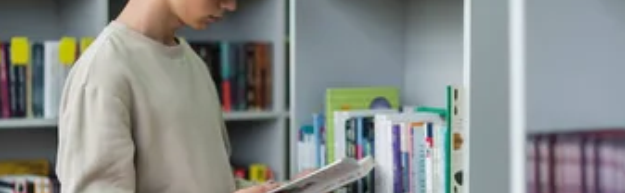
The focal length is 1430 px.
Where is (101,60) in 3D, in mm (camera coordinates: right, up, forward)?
(-359, 61, 2439)

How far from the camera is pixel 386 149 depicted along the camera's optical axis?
2.95 m

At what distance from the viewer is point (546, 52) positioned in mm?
1768

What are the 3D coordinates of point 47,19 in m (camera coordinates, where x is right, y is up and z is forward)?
(-0.76, 0.22, 4.13)

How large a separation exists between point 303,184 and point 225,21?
1.64 meters

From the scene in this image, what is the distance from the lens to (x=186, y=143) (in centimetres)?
253

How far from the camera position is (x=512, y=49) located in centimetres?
173

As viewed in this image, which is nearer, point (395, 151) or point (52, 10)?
point (395, 151)

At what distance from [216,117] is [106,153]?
29 cm

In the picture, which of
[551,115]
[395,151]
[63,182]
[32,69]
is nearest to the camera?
[551,115]

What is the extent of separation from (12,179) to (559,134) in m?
2.39

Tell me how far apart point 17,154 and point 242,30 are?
2.47 feet

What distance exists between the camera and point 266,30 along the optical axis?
425 centimetres

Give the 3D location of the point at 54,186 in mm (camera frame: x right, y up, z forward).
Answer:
(-693, -242, 3869)

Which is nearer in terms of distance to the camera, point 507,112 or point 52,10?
point 507,112

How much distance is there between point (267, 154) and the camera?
168 inches

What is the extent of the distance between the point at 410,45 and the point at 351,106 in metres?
0.31

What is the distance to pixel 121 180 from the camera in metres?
2.45

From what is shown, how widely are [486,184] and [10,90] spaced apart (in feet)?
5.13

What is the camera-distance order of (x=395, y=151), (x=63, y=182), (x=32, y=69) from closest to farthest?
(x=63, y=182), (x=395, y=151), (x=32, y=69)

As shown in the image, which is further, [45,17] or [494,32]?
[45,17]

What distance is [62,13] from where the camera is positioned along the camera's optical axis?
4.13 meters

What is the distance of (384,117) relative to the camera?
2.95m
